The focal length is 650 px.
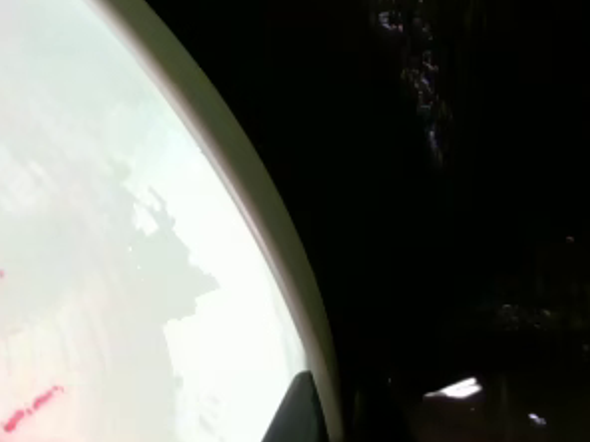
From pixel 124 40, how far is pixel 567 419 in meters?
0.08

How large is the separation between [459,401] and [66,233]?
0.06m

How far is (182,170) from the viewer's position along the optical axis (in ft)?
0.29

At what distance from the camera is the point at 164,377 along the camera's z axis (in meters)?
0.11

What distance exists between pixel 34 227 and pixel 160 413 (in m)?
0.04

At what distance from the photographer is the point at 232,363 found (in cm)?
10.2

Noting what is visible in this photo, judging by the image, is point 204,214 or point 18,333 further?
point 18,333

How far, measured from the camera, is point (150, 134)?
0.09 meters

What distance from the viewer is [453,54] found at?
72 mm

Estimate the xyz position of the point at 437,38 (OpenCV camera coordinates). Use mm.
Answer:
(16, -21, 72)

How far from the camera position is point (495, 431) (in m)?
0.09

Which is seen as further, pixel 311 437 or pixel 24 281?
pixel 24 281

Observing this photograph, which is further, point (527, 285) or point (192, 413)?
point (192, 413)

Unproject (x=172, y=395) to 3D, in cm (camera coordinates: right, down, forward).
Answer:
(-2.0, 2.9, 11.0)

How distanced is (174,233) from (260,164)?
0.02 meters

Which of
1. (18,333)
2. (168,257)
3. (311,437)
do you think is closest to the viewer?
(311,437)

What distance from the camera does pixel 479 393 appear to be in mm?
91

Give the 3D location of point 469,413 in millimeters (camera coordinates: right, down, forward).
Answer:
(25, 27, 93)

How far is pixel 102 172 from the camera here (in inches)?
3.69

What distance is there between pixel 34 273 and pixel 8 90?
3.1 centimetres

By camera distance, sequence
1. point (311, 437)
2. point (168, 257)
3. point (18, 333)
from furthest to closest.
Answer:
1. point (18, 333)
2. point (168, 257)
3. point (311, 437)

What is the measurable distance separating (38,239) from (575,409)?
8.4cm

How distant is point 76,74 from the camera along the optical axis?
0.09m
